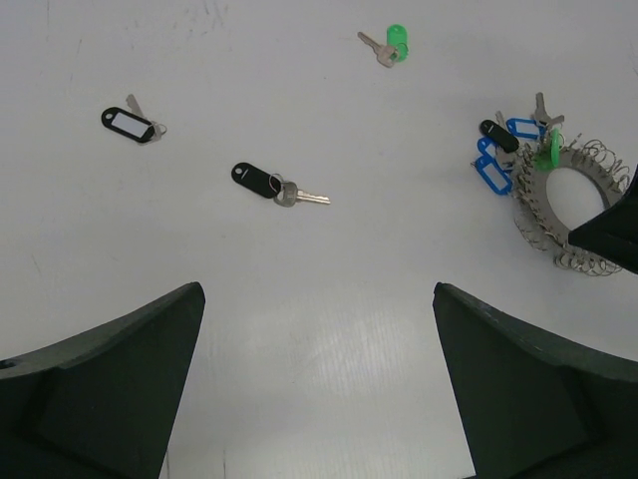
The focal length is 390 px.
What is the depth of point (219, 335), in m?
0.322
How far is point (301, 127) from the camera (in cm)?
38.6
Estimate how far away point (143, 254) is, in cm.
32.6
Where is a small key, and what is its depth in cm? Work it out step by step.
Location: (389, 54)
Endpoints: (358, 35), (395, 60)
Span in the image = sqrt((395 - 358)**2 + (60 - 35)**2) = 45 px
Real span ~ 4.9 cm
Depth = focal length * real span / span in the image = 390 * 4.9 / 45 = 42.5 cm
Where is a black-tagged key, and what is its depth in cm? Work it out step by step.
Location: (253, 179)
Endpoints: (232, 168), (279, 191)
Span in the image = sqrt((279 - 232)**2 + (191 - 168)**2) = 52 px
Real span ~ 4.8 cm
Depth = focal length * real span / span in the image = 390 * 4.8 / 52 = 36.0 cm
